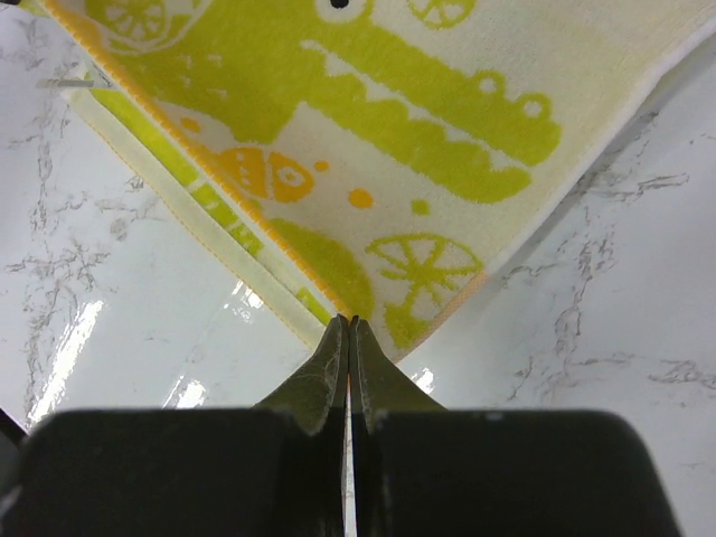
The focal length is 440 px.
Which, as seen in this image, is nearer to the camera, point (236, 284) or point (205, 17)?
point (205, 17)

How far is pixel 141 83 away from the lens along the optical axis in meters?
0.180

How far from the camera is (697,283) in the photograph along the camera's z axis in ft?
0.604

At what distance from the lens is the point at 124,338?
26.7cm

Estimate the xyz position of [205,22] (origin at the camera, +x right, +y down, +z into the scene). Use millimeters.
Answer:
(-71, -117, 205)

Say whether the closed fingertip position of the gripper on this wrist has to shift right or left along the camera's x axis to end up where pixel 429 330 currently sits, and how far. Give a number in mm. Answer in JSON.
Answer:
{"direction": "right", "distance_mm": 31}

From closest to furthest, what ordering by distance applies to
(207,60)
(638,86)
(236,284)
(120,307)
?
(638,86) < (207,60) < (236,284) < (120,307)

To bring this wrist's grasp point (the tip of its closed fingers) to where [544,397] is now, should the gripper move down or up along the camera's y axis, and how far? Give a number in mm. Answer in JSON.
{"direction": "down", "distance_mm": 40}

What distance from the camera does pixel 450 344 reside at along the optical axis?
0.215 meters

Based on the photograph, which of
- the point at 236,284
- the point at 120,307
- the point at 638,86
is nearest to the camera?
the point at 638,86

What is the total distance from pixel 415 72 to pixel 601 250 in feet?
0.372

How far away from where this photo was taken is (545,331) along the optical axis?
0.203 m

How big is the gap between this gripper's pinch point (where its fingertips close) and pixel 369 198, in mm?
65

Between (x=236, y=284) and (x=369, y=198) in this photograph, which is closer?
(x=369, y=198)

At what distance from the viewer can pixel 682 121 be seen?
0.179 metres

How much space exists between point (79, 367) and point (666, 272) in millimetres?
331

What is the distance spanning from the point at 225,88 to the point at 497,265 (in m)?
0.144

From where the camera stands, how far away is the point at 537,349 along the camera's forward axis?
205mm

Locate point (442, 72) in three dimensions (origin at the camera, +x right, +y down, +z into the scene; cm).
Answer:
(3.8, -8.6, 18.8)

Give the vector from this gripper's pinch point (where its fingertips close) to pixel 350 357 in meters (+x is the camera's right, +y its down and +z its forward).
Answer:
(0.001, 0.002, -0.036)

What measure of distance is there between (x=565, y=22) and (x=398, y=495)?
0.204 meters

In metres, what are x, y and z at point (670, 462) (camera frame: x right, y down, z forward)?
(0.142, 0.087, 0.195)

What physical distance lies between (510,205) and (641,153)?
0.060m

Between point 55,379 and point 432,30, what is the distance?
1.010 feet

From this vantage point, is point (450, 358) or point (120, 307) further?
point (120, 307)

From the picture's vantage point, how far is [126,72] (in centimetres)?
17.9

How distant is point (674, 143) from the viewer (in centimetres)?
18.0
